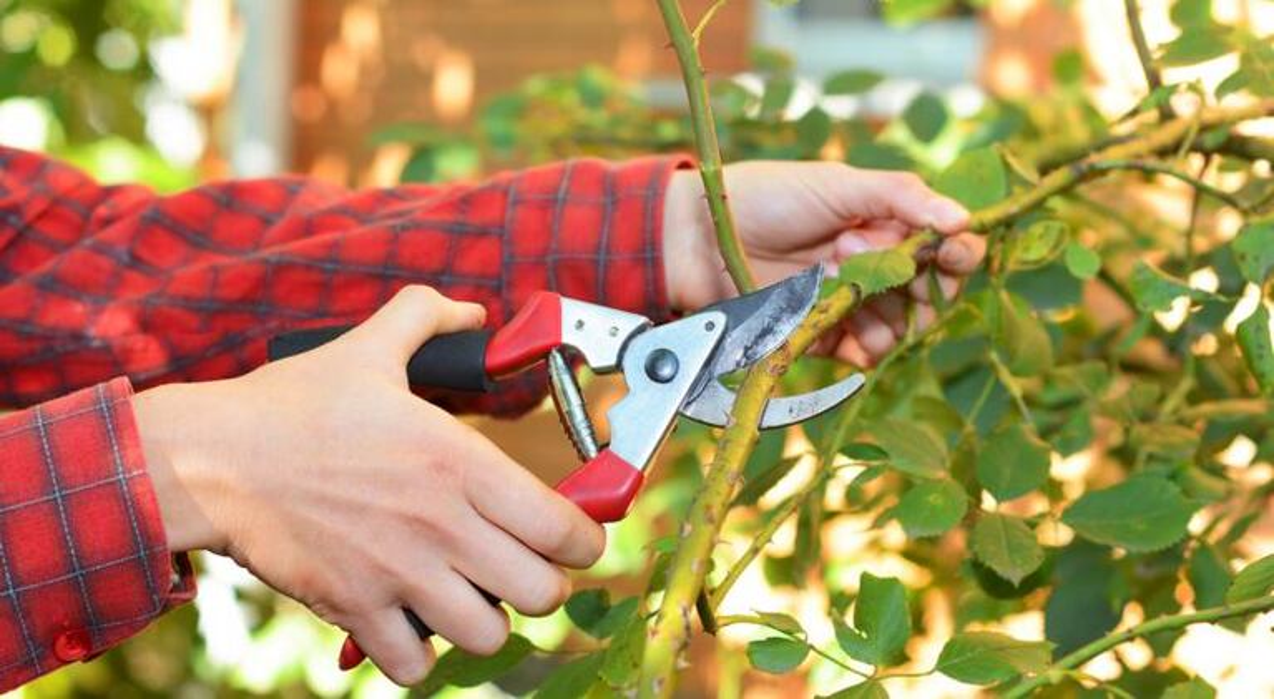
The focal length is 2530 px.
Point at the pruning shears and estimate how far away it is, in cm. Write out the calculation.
Position in the image: (643, 366)
Edge pixels: (269, 356), (857, 376)
Apparent span = √((857 − 269)² + (376 − 356)²) = 588 px
Physical span ≈ 19.6 cm
Distance from the camera = focal length × physical span / apparent span = 2530 × 19.6 / 588 = 84.3 cm
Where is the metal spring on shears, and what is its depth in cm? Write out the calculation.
Position in the image: (572, 405)
Edge pixels: (552, 351), (590, 459)
Apparent span = √((590 − 552)² + (459 − 351)²) = 114 px
Physical span ≈ 3.8 cm
Distance from the camera = focal length × physical span / apparent span = 2530 × 3.8 / 114 = 84.3 cm
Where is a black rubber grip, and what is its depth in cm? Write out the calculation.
Position in the image: (422, 366)
Edge pixels: (271, 339), (485, 366)
Apparent span = √((485 − 271)² + (366 − 339)²) = 216 px
Physical span ≈ 7.1 cm
Distance from the camera = focal length × physical span / apparent span = 2530 × 7.1 / 216 = 83.2 cm
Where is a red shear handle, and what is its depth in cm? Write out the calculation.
Position in the image: (578, 488)
Edge pixels: (339, 661), (632, 465)
Apparent span = √((632 − 339)² + (661 − 465)²) = 353 px
Physical span ≈ 11.3 cm
Distance from the camera = focal length × physical span / apparent span = 2530 × 11.3 / 353 = 81.0 cm
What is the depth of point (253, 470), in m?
0.766
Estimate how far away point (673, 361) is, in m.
0.848
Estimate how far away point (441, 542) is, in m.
0.779
